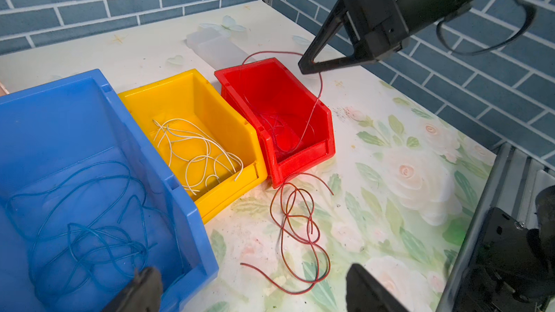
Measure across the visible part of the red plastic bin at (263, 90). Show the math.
Physical size ≈ 17.9 cm
Opposite edges: (252, 63), (312, 166)
Apparent size = √((312 - 252)² + (166 - 63)²) = 119 px
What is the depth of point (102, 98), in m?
0.264
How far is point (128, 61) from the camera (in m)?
0.452
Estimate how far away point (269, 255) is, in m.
0.279
